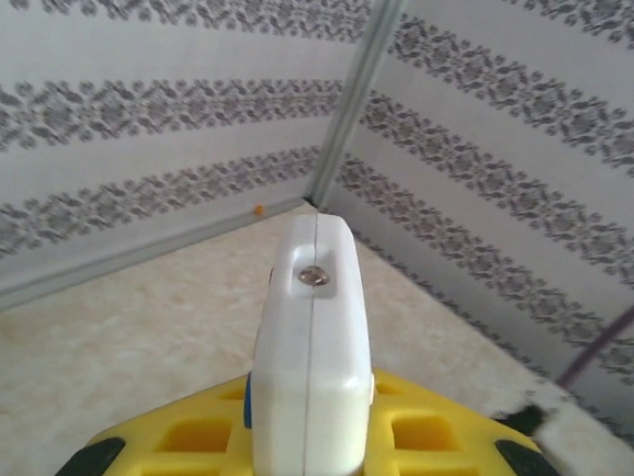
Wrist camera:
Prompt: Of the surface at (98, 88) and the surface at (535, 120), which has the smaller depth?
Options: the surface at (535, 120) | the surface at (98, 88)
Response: the surface at (98, 88)

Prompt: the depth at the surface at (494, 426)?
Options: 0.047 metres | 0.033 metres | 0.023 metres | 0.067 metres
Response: 0.067 metres

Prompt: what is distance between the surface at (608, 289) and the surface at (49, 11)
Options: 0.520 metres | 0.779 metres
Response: 0.779 metres

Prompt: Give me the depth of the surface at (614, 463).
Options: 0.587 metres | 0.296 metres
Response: 0.587 metres

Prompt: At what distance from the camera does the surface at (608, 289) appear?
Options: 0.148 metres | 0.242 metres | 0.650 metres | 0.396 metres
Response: 0.650 metres

